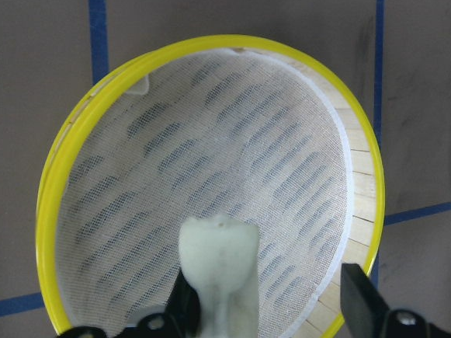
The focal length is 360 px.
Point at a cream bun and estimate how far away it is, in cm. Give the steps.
Position in the image: (220, 268)
Edge pixels: (184, 276), (258, 276)
Apparent size = 258 − 184 = 74 px
Physical size ≈ 2.9 cm
Depth = focal length × physical size ÷ apparent size = 360 × 2.9 ÷ 74 = 14.1 cm
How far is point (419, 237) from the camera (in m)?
0.381
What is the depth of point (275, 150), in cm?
26.9
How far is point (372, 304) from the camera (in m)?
0.119
